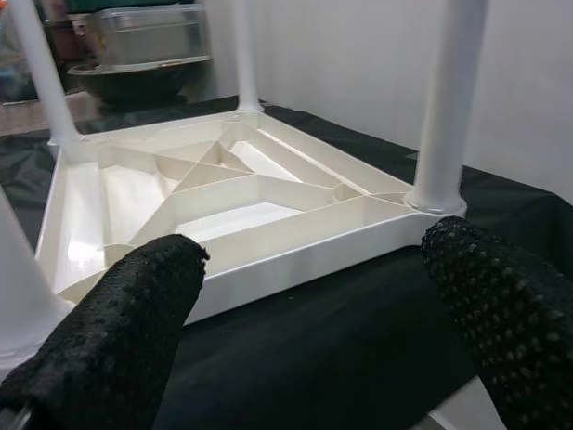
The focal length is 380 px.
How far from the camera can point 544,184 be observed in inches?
20.19

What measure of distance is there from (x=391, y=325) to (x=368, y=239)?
0.072 metres

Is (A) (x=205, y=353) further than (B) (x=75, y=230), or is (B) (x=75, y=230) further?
(B) (x=75, y=230)

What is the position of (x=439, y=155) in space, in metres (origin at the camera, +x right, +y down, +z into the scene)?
(0.134, -0.052, 0.332)

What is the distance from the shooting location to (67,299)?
0.234m

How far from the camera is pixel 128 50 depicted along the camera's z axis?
1.032 m

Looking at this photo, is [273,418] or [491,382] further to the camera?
[273,418]

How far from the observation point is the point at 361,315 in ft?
0.940

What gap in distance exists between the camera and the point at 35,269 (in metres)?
0.217

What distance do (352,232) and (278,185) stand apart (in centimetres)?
14.5

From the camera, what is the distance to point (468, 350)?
81mm

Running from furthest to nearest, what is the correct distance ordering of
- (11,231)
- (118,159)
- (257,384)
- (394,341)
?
(118,159), (394,341), (257,384), (11,231)

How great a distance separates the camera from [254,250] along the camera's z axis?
307mm

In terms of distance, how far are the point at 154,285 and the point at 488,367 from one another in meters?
0.067

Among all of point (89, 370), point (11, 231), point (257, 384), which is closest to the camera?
point (89, 370)

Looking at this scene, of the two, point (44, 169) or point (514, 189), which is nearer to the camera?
point (514, 189)

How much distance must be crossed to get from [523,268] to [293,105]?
0.873 meters

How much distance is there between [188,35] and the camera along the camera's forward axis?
3.642ft

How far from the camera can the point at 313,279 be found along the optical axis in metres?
0.316

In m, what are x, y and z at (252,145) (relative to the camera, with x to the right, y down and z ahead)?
(-0.059, -0.120, 0.658)

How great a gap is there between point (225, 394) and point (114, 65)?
108.8 centimetres

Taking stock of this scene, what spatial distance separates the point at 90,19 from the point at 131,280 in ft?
4.058

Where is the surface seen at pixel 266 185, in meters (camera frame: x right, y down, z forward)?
(-0.022, -0.034, 0.440)
